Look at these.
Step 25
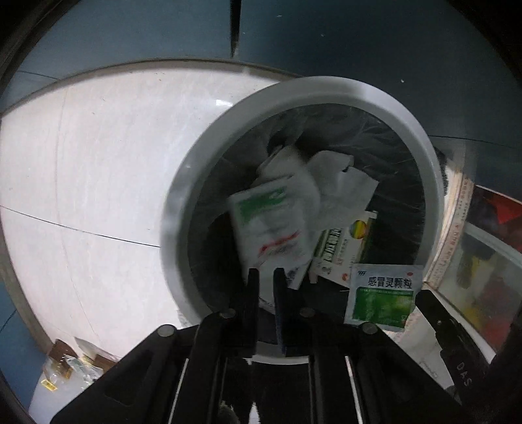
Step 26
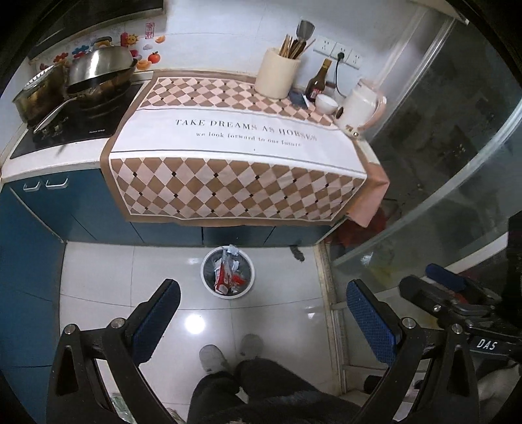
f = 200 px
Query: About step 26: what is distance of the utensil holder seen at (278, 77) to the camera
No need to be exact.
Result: Approximately 0.64 m
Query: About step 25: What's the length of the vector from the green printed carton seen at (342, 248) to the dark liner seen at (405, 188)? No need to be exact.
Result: Approximately 0.11 m
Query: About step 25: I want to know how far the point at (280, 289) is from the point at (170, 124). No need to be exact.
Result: Approximately 0.34 m
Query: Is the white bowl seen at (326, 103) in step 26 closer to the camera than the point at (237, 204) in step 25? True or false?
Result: False
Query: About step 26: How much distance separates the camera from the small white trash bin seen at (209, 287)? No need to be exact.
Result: Approximately 0.81 m
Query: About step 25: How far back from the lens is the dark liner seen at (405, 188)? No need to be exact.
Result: Approximately 0.17 m
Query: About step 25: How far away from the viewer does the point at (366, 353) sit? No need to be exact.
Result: Approximately 0.05 m
